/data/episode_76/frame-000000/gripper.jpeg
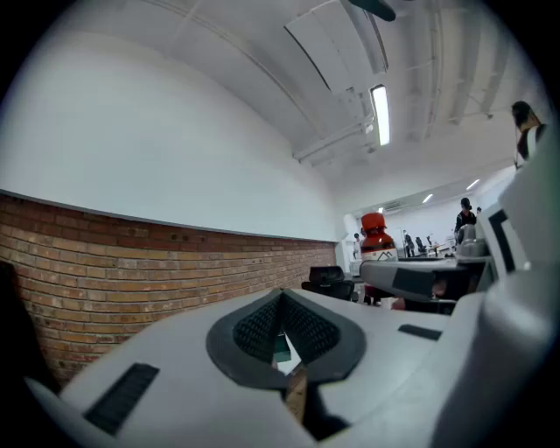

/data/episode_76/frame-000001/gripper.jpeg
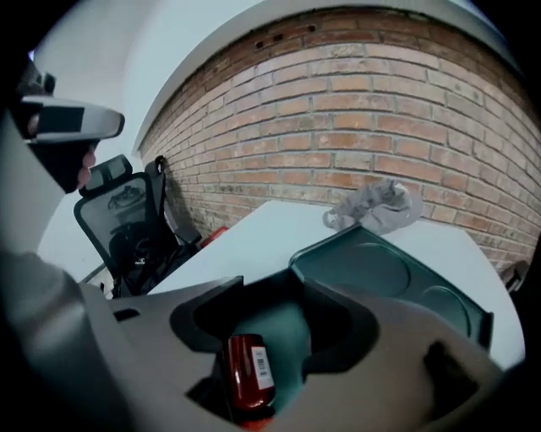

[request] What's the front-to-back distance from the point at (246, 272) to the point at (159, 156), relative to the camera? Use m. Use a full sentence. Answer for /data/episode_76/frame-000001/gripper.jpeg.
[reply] From the camera, the point at (159, 156) is more distant than the point at (246, 272) by 0.616 meters.
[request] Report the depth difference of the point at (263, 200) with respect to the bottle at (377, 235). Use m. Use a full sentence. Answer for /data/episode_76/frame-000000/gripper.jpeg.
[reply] Taking the bottle at (377, 235) as the reference, the point at (263, 200) is farther away by 1.096 meters.
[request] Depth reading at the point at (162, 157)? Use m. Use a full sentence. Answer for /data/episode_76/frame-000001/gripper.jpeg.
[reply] The estimated depth of the point at (162, 157) from the camera is 0.876 meters.
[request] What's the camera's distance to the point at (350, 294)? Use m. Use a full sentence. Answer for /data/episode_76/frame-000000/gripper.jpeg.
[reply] Relative to the camera, the point at (350, 294) sits at a depth of 1.096 meters.
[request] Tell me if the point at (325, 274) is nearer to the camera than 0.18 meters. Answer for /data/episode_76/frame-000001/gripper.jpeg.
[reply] Yes
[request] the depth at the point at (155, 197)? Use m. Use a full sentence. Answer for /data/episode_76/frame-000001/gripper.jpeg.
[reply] The picture puts the point at (155, 197) at a depth of 0.782 meters.
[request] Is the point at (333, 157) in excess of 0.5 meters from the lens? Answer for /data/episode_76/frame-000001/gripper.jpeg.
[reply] No
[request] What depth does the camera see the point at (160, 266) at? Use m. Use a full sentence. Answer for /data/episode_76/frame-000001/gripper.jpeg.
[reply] Seen from the camera, the point at (160, 266) lies at a depth of 0.543 meters.
